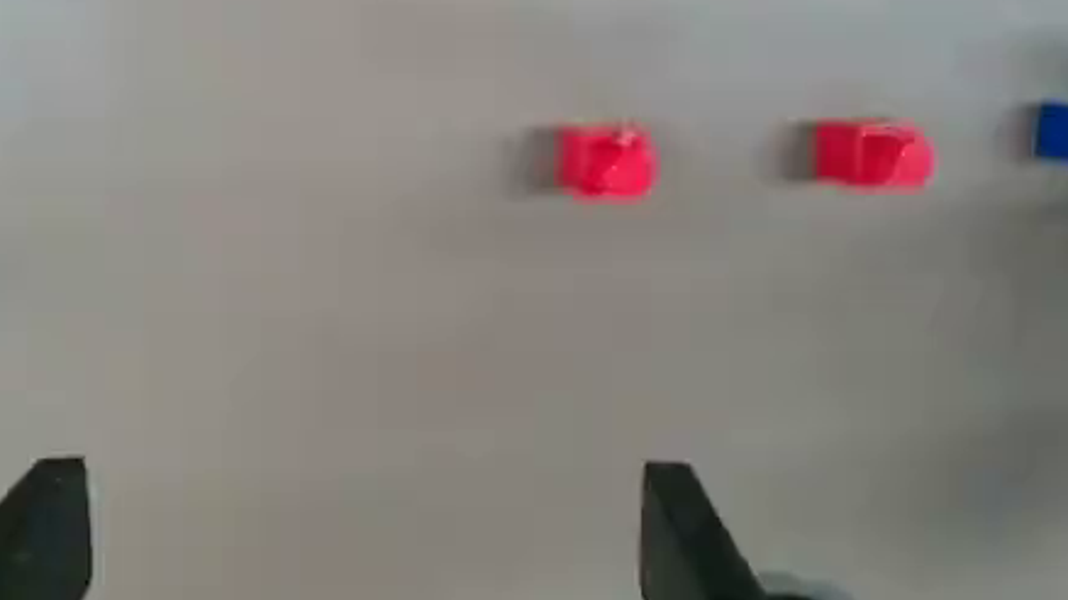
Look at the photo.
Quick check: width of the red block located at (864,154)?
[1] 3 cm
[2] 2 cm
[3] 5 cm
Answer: [1] 3 cm
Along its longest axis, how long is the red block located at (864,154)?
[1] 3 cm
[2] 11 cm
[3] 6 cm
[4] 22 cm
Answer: [3] 6 cm
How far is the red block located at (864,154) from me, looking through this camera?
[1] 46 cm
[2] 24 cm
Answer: [1] 46 cm
